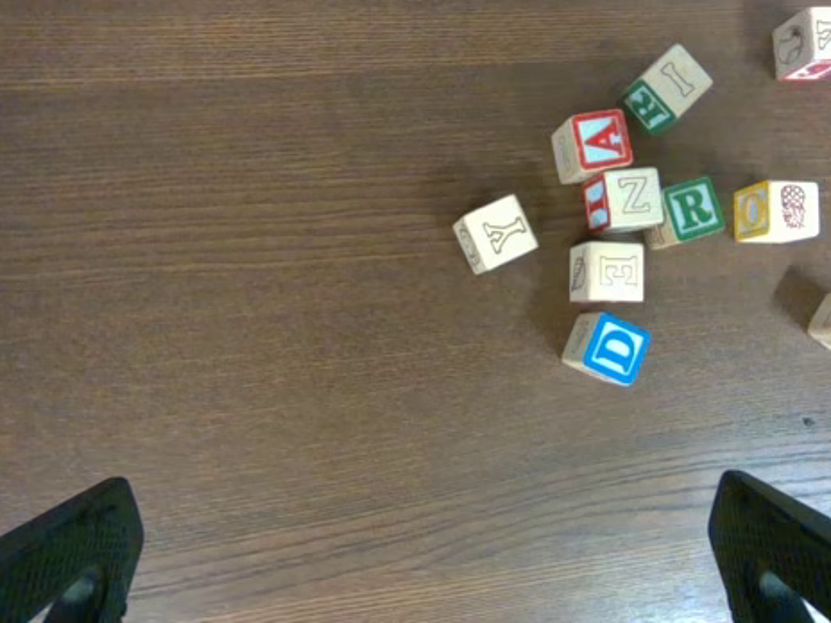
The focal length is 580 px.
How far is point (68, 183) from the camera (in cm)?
30.0
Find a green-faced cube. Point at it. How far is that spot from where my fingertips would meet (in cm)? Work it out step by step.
Where the fingertips would meet: at (423, 507), depth ≈ 9.5 cm
Green-faced cube: at (672, 85), depth ≈ 31.3 cm
Forward = object depth - fingertip depth = 31.3 - 9.5 = 21.8 cm
Right of the fingertips ≈ 13.3 cm
Down from the fingertips ≈ -15.1 cm
Distance = sqrt(forward^2 + right^2 + down^2) = sqrt(21.8^2 + 13.3^2 + (-15.1)^2) = 29.7 cm
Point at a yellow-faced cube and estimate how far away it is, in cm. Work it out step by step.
Position in the image: (776, 203)
Opposite edges: (777, 181), (777, 242)
Apparent size = 242 - 181 = 61 px
Physical size ≈ 3.4 cm
Distance from the camera = focal length * physical size / apparent size = 580 * 3.4 / 61 = 32.3 cm
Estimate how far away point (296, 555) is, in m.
0.305
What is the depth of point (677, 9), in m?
0.351
